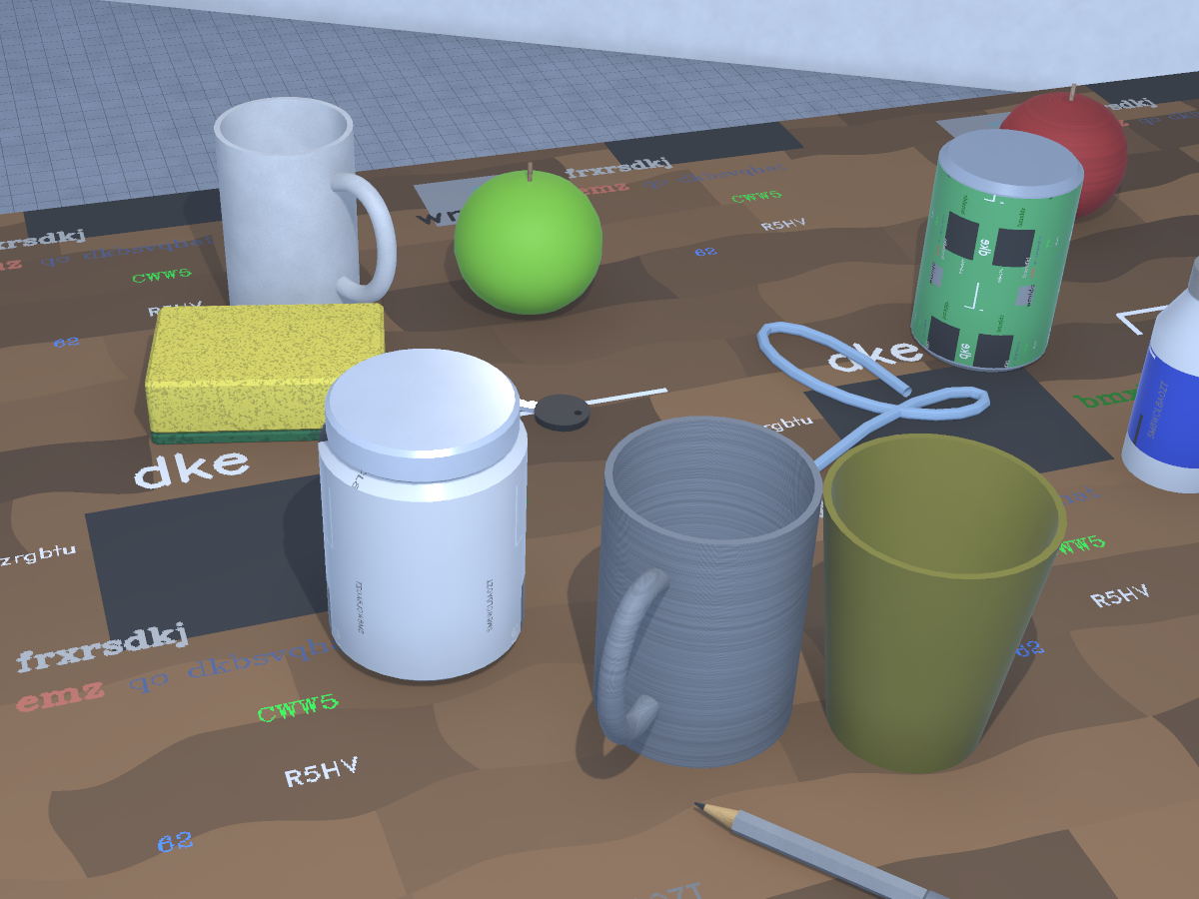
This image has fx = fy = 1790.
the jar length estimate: 13.5 cm
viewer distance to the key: 89.8 cm
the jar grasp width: 8.0 cm
